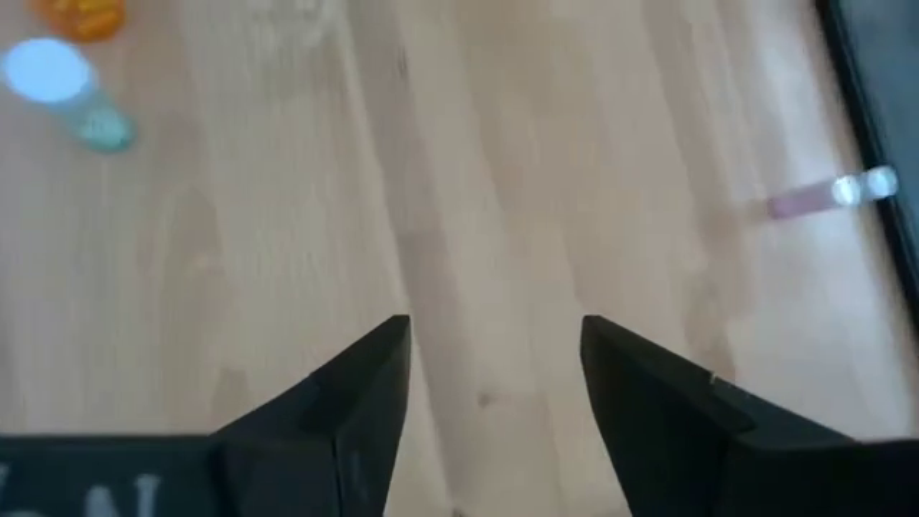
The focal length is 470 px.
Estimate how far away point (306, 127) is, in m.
0.272
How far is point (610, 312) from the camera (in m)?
0.369
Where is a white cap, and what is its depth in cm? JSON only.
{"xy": [49, 73], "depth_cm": 18.1}
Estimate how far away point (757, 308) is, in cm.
41.7
